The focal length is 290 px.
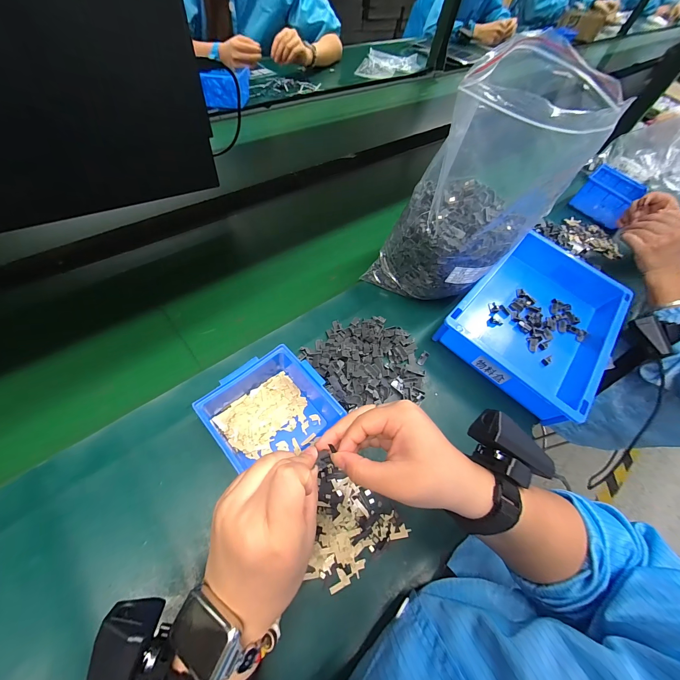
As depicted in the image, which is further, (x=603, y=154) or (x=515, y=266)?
(x=603, y=154)

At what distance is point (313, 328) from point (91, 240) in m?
0.39

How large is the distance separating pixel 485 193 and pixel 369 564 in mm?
506

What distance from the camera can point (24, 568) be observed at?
0.894 feet

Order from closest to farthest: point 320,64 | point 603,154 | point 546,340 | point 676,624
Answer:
1. point 676,624
2. point 546,340
3. point 603,154
4. point 320,64

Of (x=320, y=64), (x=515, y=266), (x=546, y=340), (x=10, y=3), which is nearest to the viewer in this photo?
(x=10, y=3)

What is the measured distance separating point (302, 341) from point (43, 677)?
15.28 inches

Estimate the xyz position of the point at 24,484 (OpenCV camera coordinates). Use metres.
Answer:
(-0.332, 0.152, 0.303)

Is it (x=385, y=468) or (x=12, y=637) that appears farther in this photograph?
(x=12, y=637)

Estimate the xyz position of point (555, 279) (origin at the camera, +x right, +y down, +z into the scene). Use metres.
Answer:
(0.415, -0.117, 0.556)

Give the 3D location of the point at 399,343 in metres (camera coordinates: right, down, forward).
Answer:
(0.091, 0.005, 0.438)

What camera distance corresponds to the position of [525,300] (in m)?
0.52

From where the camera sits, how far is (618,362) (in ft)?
1.97

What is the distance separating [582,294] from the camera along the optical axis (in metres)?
0.54

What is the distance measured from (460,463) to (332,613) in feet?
0.70

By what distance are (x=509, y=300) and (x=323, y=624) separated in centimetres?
53.3

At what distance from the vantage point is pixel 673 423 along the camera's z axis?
56.4 cm

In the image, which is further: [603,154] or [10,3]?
[603,154]

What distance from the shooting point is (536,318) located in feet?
1.63

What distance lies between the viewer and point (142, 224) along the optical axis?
51.1cm

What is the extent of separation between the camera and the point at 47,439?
32.2 centimetres

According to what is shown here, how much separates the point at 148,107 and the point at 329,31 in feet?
3.29

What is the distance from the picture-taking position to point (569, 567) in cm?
23.9
